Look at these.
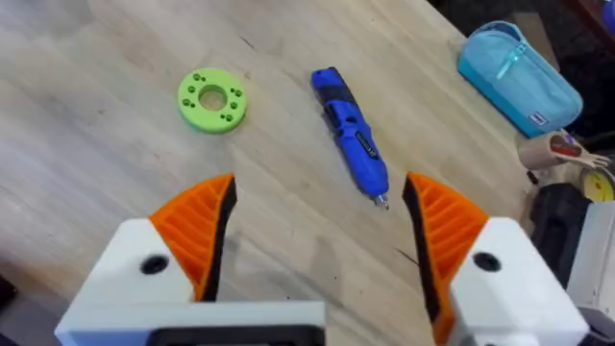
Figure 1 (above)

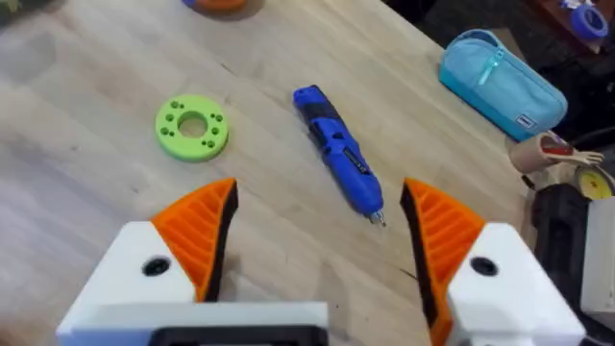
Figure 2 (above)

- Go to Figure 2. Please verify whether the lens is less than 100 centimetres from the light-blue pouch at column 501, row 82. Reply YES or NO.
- YES
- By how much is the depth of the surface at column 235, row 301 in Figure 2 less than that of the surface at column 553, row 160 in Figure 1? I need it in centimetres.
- 15 centimetres
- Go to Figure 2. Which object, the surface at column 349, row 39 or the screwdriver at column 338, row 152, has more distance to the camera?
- the surface at column 349, row 39
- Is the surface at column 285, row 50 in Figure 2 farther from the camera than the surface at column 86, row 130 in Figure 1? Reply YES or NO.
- YES
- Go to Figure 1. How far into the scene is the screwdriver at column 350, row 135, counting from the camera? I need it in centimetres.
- 49 centimetres
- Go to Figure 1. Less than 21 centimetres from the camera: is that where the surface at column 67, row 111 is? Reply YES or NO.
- NO
